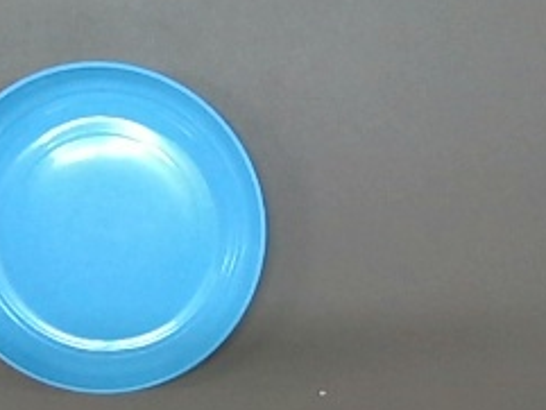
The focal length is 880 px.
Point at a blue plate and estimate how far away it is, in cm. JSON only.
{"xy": [98, 225], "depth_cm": 54.1}
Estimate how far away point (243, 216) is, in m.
0.532
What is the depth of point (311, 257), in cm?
55.0
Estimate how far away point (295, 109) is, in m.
0.534
